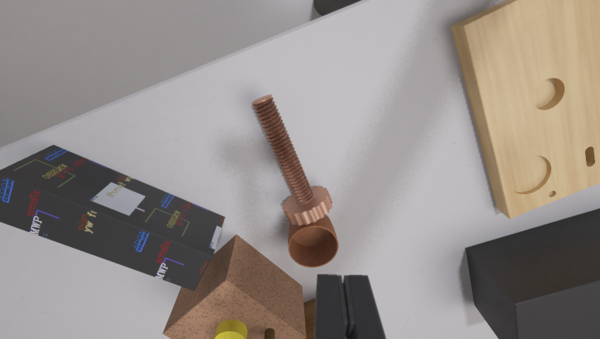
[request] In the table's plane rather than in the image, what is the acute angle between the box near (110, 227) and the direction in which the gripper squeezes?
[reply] 27°
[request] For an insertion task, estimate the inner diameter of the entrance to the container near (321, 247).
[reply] 3.9 cm
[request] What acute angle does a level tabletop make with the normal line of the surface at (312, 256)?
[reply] 2°
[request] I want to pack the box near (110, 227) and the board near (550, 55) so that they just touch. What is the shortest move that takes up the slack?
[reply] 21.8 cm
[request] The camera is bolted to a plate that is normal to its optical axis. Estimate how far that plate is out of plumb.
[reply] 67°
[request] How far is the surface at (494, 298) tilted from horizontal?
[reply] 90°
